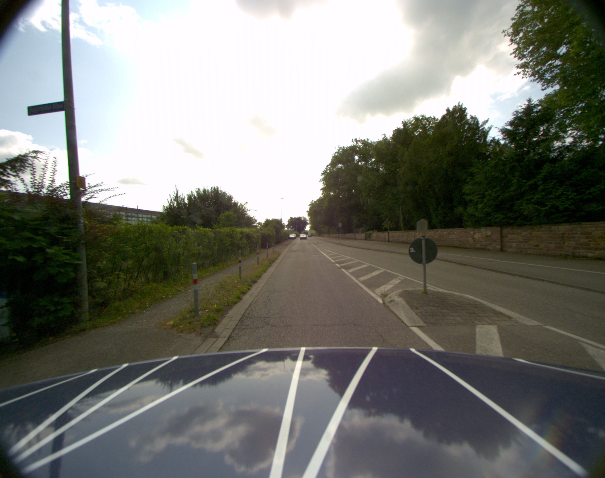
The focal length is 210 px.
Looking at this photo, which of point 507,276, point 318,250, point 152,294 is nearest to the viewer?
point 152,294

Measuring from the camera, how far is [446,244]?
18.0 m

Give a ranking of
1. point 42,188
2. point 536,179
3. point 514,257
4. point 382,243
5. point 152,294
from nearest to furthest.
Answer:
point 42,188, point 152,294, point 514,257, point 536,179, point 382,243

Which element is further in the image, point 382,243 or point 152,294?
point 382,243

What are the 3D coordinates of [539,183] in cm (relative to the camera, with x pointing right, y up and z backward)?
(1238, 305, -1117)

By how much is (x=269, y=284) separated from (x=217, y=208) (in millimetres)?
20724

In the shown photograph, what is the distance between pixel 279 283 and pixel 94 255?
4.67 metres

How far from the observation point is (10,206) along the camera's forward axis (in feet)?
10.3

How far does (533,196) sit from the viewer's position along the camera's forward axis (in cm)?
1135

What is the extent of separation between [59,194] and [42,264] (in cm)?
114

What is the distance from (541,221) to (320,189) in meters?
63.6

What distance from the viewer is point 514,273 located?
7.68 m

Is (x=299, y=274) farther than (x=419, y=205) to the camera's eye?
No

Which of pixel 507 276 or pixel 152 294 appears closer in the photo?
pixel 152 294

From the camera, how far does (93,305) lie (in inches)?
152

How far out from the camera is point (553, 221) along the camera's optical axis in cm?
1074

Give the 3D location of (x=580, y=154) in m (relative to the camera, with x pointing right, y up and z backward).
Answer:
(12.94, 4.05, -9.95)

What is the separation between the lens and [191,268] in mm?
7752

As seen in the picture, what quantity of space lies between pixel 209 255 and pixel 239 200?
2201cm

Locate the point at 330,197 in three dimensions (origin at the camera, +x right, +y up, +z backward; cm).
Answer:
(814, 1328, -6398)

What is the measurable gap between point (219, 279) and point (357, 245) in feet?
62.7

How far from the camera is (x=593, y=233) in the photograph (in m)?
9.14

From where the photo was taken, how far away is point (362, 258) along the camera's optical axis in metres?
12.9
